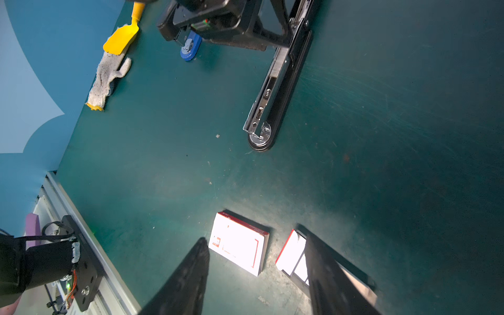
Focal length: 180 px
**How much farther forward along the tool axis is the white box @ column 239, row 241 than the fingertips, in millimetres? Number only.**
69

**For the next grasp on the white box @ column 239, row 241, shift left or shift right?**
left

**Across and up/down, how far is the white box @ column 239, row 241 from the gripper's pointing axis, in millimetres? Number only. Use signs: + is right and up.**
-14, -92

